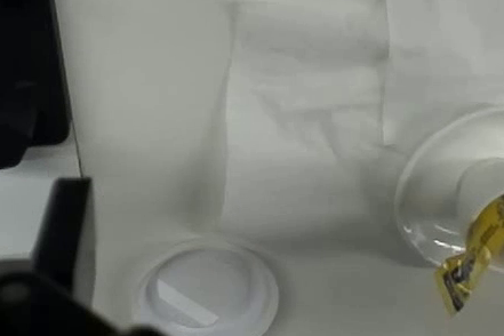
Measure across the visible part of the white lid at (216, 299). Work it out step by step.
Real span ≈ 8.8 cm
Edge pixels: (154, 266), (268, 327)
Span in pixels = sqrt((268 - 154)^2 + (327 - 266)^2) = 129 px
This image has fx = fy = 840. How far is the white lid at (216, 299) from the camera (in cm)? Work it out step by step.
Distance from the camera = focal length * real span / span in pixels = 840 * 8.8 / 129 = 57.3 cm
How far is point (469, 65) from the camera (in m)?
0.47
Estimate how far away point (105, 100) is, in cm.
47.7
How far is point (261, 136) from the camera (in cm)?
48.9
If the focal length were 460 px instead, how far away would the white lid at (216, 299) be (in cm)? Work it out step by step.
Distance from the camera = focal length * real span / span in pixels = 460 * 8.8 / 129 = 31.4 cm
